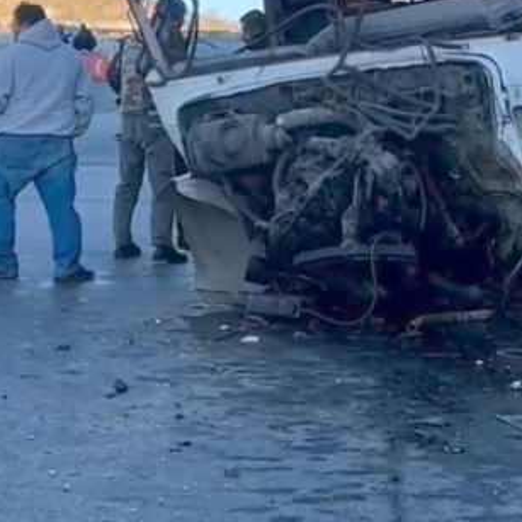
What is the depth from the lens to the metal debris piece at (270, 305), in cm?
1151.6
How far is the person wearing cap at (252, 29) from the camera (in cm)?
1207.8
